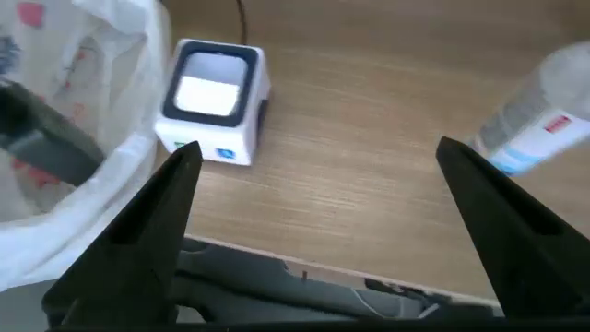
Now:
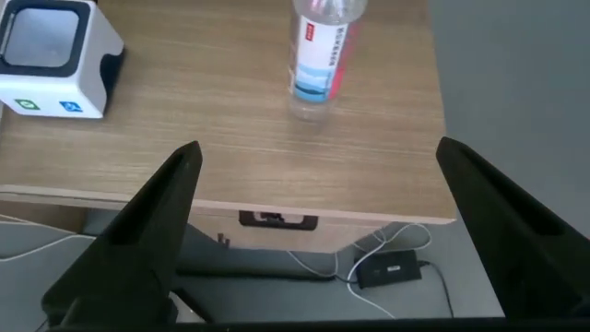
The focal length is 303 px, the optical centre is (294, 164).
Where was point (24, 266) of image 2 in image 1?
hidden
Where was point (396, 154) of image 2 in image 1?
hidden
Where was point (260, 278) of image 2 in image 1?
[323, 312]
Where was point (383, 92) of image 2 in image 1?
[548, 165]
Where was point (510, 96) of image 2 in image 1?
out of view
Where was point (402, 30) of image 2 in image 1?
hidden
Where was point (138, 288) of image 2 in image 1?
on the gripper
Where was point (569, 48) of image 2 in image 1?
out of view
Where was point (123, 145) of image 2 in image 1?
[267, 197]
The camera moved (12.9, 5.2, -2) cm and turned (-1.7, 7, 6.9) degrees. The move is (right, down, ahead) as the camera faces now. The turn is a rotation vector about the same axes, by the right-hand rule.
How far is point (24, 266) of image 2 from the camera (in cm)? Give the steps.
In image 1: hidden, so can't triangulate
Depth: about 87.3 cm
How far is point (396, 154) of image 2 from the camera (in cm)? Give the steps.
In image 1: hidden, so can't triangulate
Depth: about 36.2 cm
